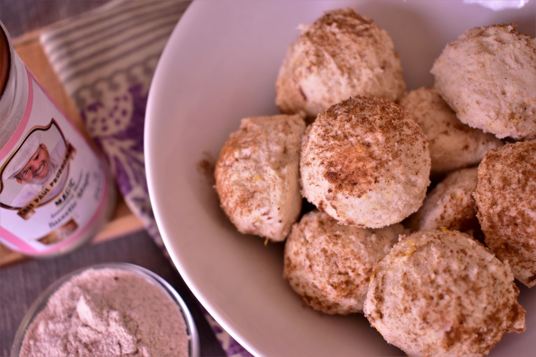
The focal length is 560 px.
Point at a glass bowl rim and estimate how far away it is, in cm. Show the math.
Position in the image: (120, 266)
Edges: (30, 306), (184, 303)
Apparent span = sqrt((184 - 30)^2 + (306 - 303)^2) = 154 px
Physical span: about 6.2 cm
Depth = focal length * physical span / apparent span = 560 * 6.2 / 154 = 22.5 cm
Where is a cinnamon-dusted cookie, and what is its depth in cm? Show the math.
Position in the image: (442, 296)
Edges: (370, 287), (522, 307)
Apparent span = sqrt((522 - 370)^2 + (307 - 287)^2) = 153 px
Physical span: about 4.5 cm
Depth = focal length * physical span / apparent span = 560 * 4.5 / 153 = 16.5 cm
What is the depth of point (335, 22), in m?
0.200
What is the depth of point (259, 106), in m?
0.223
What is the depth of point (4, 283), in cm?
24.7
